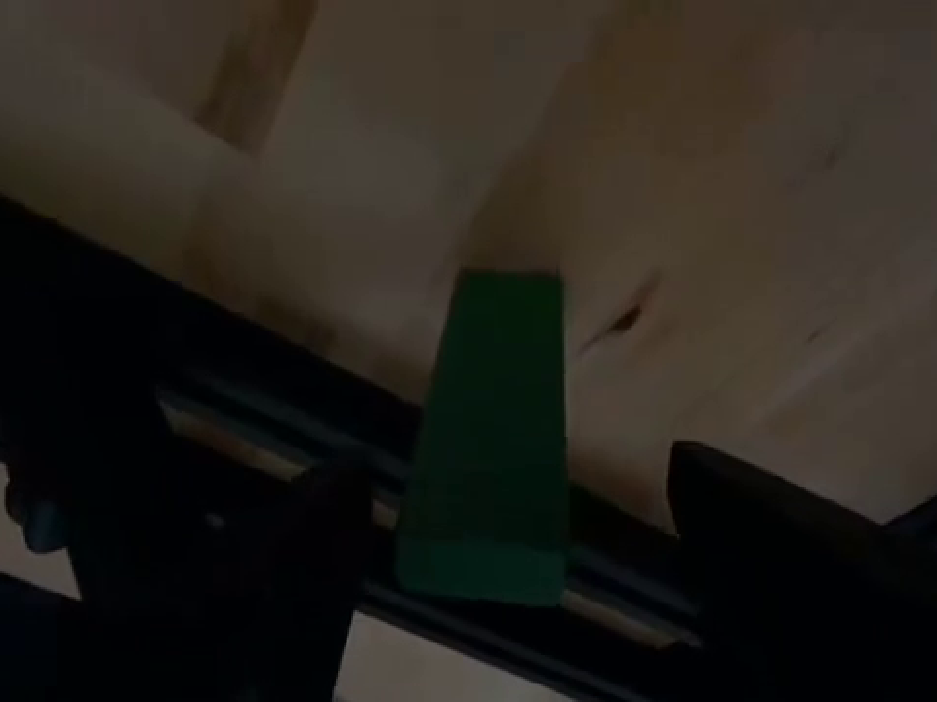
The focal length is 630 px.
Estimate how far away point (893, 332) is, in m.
0.14
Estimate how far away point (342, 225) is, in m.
0.14
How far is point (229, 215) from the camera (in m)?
0.14
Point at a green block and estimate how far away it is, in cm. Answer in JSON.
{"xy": [483, 519], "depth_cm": 9.0}
